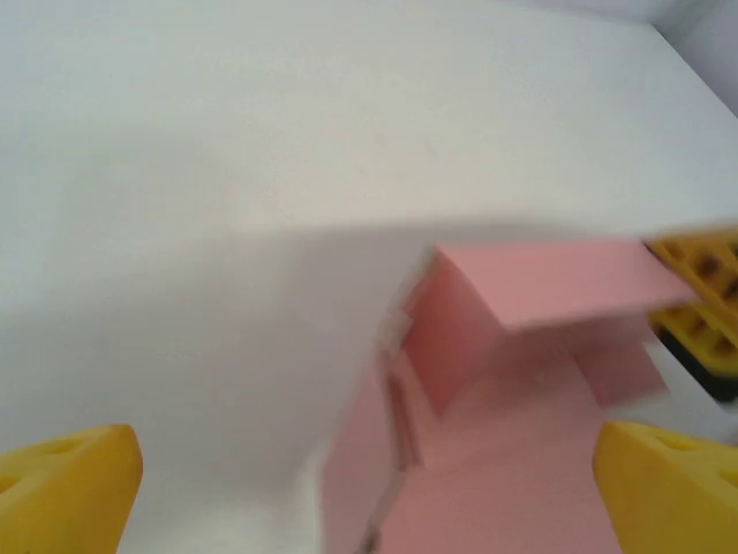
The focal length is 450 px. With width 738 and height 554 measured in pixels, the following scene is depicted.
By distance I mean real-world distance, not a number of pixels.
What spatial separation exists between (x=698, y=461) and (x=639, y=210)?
381 mm

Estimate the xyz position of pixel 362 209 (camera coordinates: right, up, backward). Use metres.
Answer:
(-0.001, 0.042, -0.282)

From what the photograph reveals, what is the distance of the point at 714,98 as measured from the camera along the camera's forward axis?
0.603m

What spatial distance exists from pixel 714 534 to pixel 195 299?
202 millimetres

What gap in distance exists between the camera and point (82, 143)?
9.38 inches

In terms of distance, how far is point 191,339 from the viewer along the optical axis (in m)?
0.205

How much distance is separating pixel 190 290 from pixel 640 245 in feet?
0.654

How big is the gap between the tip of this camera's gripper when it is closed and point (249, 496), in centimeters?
11.4

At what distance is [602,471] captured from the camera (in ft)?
0.299

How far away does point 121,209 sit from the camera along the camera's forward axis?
226mm

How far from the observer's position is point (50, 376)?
0.585 ft

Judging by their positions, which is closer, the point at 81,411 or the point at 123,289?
the point at 81,411

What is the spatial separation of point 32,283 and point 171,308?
0.189 ft

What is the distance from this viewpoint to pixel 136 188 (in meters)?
0.235

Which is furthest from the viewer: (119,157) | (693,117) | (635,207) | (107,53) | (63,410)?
(693,117)

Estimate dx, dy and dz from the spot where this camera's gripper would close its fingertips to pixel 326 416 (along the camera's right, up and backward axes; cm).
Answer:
(-1.9, -2.9, -11.5)

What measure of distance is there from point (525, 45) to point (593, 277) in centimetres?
42.3

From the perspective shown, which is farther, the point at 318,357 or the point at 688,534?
the point at 318,357

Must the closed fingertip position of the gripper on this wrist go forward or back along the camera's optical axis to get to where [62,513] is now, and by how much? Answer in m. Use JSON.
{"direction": "back", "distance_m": 0.022}

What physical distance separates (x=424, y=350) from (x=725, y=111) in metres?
0.677

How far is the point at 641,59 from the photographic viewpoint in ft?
1.923

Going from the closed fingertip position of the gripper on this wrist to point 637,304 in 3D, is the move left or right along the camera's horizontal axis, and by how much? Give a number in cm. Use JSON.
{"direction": "right", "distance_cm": 9.2}

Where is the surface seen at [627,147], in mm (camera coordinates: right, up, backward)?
(262, 129, -446)

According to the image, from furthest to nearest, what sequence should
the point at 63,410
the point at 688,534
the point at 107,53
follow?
1. the point at 107,53
2. the point at 63,410
3. the point at 688,534

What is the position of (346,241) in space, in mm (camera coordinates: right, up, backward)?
(-10, 20, -264)

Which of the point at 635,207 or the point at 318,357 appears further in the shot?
the point at 635,207

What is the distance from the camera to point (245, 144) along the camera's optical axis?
276 mm
